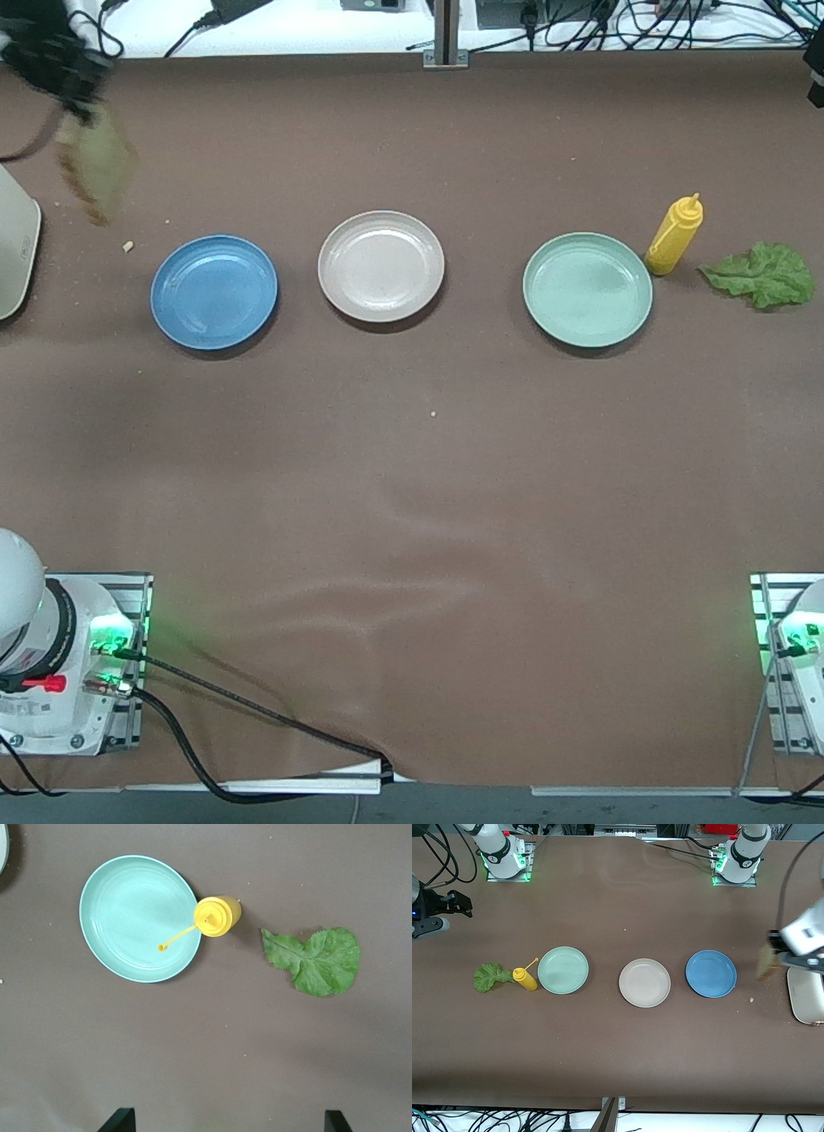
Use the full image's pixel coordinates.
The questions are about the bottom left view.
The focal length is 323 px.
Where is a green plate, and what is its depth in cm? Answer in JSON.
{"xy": [136, 917], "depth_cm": 52.7}
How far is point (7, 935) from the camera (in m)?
0.557
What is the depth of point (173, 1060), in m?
0.617
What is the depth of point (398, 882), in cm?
48.7
